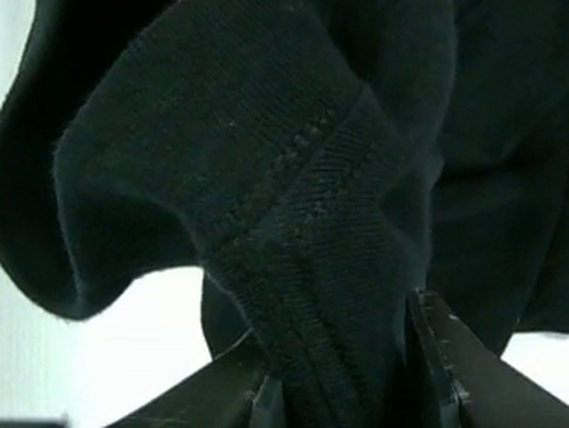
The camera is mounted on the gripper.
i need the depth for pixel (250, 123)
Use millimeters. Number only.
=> 105
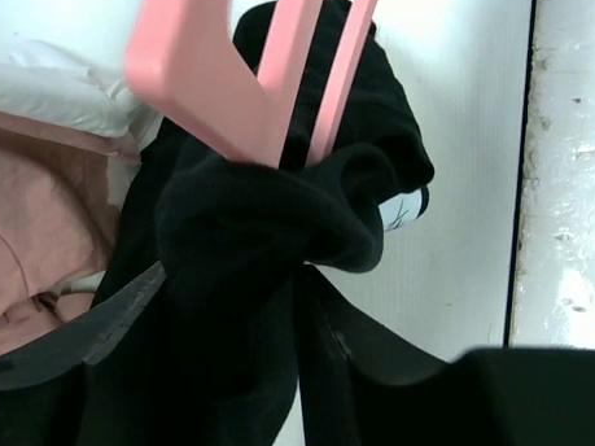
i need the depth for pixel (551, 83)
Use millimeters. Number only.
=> 404
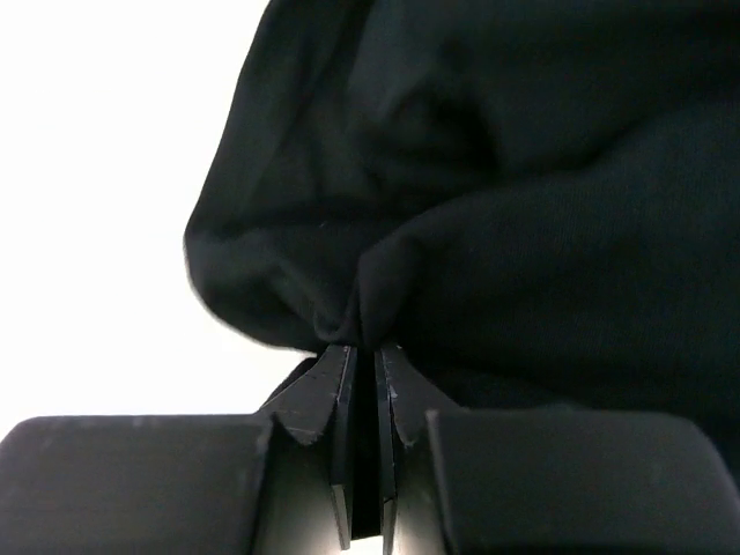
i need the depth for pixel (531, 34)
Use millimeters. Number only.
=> 128
